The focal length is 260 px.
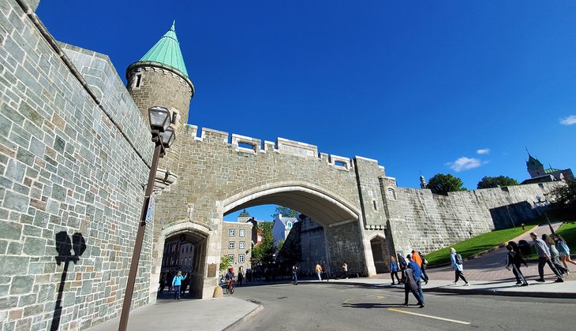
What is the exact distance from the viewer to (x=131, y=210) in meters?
8.87

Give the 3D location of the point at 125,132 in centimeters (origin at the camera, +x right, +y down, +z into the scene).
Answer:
(-528, -109, 837)

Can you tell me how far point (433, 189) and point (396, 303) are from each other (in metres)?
47.3

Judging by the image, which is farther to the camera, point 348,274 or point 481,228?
point 481,228

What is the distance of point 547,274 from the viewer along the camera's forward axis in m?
9.84

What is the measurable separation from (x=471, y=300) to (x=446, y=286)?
276cm

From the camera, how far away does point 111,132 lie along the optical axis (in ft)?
24.4

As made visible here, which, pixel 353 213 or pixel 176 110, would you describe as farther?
pixel 353 213

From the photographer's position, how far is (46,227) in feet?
16.0

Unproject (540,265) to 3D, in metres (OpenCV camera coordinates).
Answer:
(8.11, 3.21, 8.26)

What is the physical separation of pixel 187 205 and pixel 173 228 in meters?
1.27

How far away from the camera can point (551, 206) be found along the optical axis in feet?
66.0

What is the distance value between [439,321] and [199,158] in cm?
1272

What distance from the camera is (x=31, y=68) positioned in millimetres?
4625

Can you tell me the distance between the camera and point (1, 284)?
3932 millimetres

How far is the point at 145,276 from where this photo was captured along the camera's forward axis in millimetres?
10156

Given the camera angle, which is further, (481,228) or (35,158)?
(481,228)

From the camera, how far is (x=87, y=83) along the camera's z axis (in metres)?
6.29

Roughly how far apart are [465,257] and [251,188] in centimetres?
1530

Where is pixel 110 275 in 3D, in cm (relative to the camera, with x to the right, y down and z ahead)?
(-504, 313, 730)

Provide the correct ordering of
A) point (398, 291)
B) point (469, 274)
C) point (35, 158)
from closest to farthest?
1. point (35, 158)
2. point (398, 291)
3. point (469, 274)

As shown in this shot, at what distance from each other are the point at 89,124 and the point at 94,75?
5.26ft

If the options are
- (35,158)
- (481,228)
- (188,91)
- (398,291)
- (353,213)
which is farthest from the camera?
(481,228)
